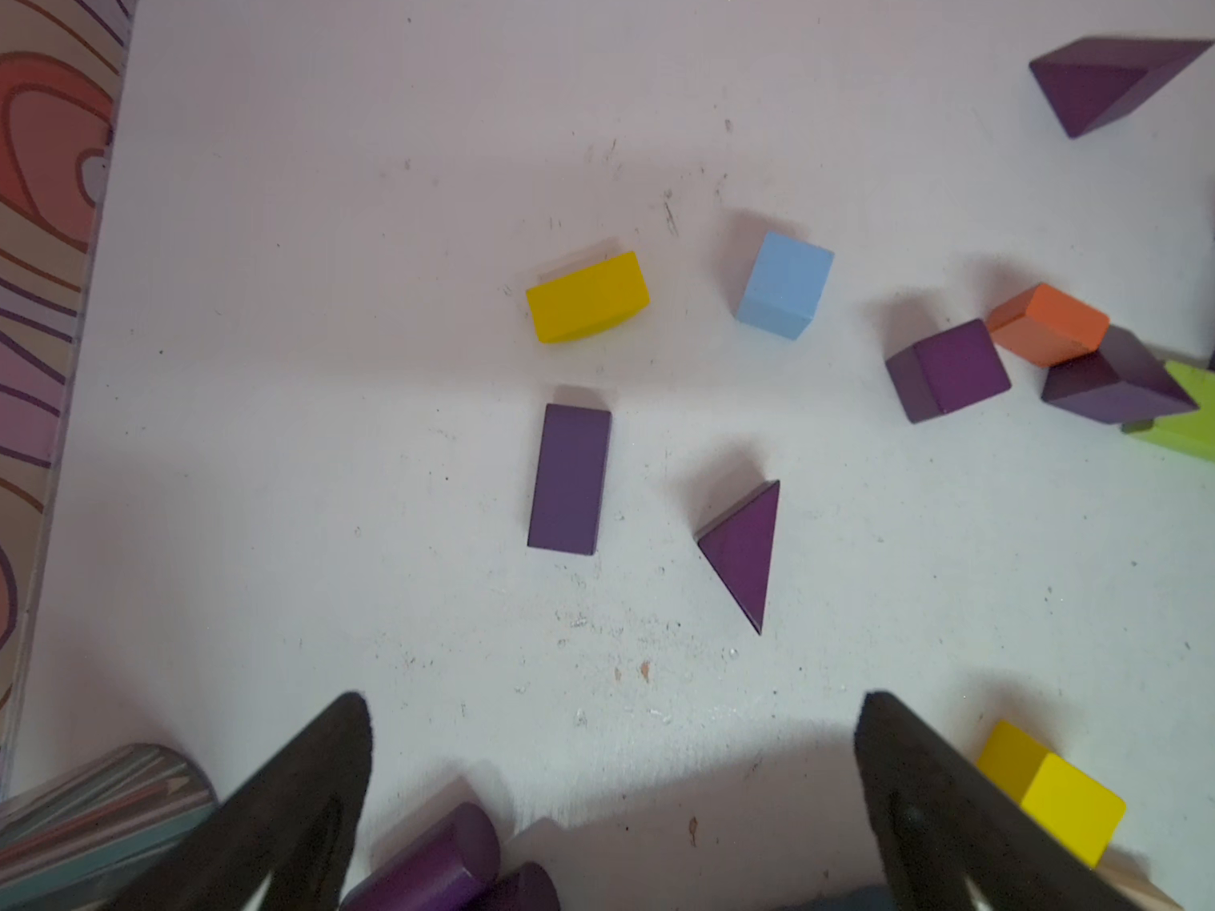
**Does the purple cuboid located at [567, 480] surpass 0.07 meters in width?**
no

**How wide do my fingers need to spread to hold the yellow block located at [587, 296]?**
around 0.029 meters

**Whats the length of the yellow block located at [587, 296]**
around 0.053 meters

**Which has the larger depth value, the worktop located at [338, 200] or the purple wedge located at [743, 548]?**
the worktop

